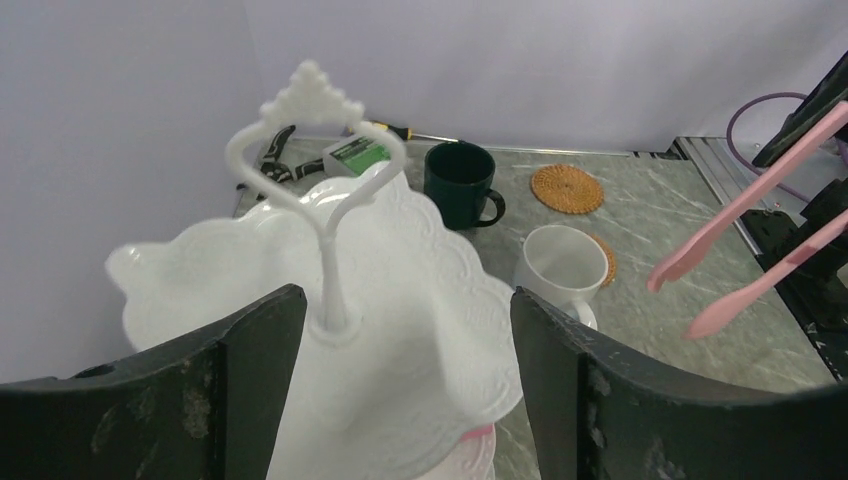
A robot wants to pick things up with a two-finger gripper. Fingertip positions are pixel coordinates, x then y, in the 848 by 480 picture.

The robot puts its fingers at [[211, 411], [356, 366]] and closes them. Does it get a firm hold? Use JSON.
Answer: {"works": false, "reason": "misses"}

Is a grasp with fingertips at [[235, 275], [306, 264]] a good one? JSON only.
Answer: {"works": false, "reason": "misses"}

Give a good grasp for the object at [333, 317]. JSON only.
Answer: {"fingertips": [[295, 310], [368, 296]]}

